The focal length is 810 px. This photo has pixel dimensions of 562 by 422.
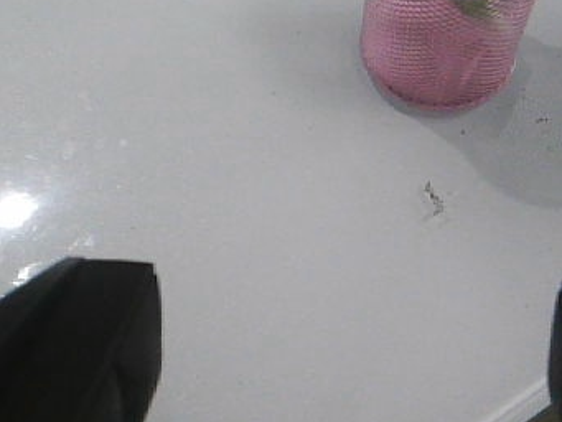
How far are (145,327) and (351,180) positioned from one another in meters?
0.282

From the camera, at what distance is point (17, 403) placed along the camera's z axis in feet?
0.289

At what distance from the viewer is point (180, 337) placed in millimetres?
359

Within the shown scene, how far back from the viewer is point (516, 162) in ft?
1.255

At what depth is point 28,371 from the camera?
0.303ft

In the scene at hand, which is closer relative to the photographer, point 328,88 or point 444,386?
point 444,386

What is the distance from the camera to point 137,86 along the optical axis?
413 millimetres

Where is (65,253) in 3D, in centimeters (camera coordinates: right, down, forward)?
(-9.6, 1.8, 37.9)

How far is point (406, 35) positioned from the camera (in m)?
0.352

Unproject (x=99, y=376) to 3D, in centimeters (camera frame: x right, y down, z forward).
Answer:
(-1.9, 1.8, 9.2)

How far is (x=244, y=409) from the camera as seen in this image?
13.59 inches

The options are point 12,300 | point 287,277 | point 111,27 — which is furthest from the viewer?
point 111,27

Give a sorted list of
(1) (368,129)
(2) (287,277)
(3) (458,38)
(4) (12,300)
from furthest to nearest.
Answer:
(1) (368,129)
(2) (287,277)
(3) (458,38)
(4) (12,300)

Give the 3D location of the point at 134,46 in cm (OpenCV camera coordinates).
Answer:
(-7.5, -8.5, 42.3)

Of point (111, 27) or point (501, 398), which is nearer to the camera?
point (501, 398)

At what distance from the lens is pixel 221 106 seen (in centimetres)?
40.5

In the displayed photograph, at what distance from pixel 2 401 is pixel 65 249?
0.980 feet

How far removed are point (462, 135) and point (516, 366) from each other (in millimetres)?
114

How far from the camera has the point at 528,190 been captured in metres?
0.376

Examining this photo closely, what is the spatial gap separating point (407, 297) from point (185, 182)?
0.118m

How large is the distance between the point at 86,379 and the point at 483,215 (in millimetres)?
305

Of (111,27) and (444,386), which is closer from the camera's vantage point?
(444,386)

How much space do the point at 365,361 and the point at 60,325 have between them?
26.2cm
